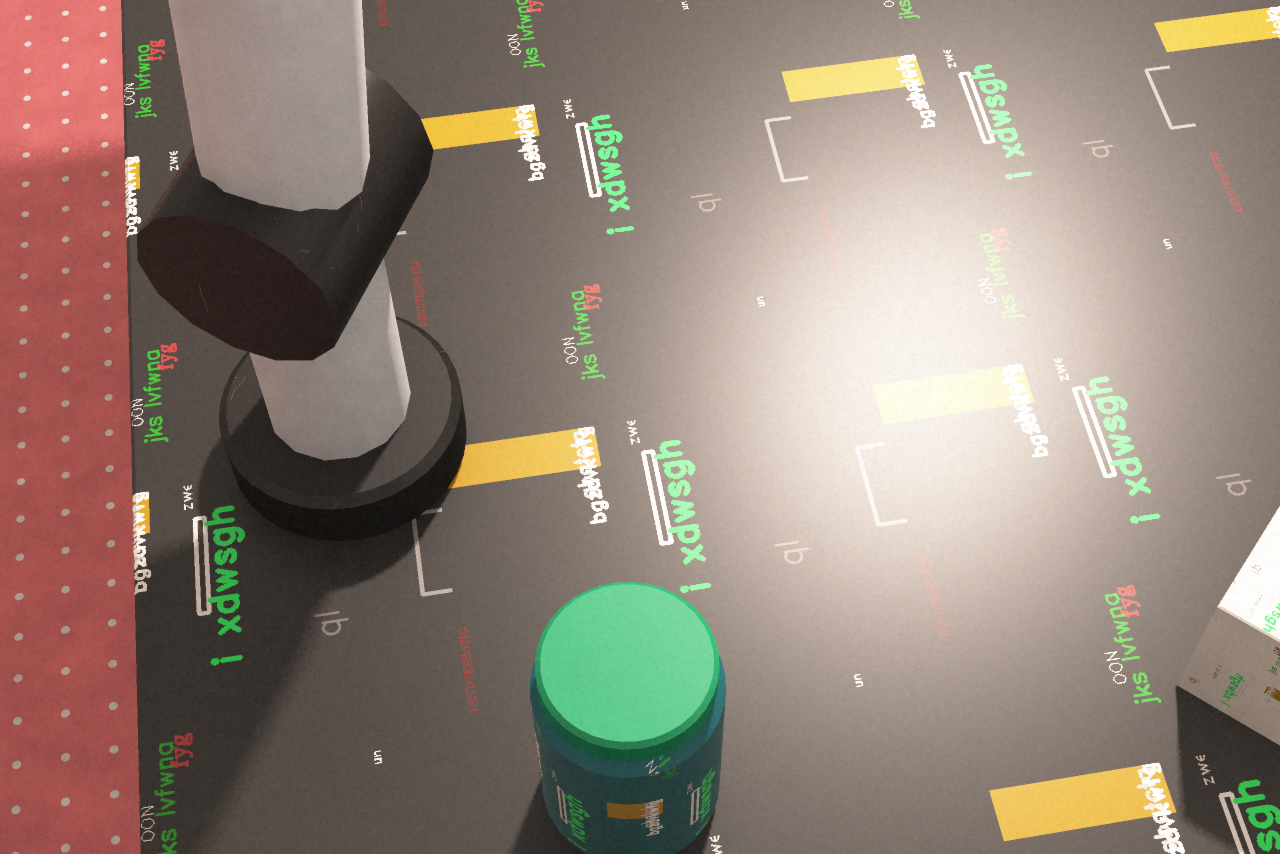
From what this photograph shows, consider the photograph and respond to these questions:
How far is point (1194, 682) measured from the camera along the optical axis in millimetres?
766

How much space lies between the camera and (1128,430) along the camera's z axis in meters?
0.846

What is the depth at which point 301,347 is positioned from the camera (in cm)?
70.0

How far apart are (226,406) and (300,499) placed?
59 millimetres

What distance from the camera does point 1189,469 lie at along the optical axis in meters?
0.834

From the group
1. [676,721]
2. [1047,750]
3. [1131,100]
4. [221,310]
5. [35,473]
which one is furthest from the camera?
[35,473]

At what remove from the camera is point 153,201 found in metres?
0.925

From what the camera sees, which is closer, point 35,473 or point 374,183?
point 374,183

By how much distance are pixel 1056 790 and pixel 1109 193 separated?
0.320m

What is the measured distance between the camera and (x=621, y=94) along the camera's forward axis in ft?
3.156

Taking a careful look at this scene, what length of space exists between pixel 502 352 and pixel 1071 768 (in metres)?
0.318

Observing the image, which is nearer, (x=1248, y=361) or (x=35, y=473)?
(x=1248, y=361)

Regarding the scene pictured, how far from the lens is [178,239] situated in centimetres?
66.8

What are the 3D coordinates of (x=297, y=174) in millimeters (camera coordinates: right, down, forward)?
(-118, -87, 644)

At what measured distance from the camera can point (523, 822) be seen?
2.447 feet

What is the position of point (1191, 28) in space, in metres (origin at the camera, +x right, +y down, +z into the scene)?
(0.291, -0.210, 0.984)

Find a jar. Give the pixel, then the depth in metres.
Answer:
(629, 720), 0.647 metres

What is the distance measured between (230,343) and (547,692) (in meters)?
0.188
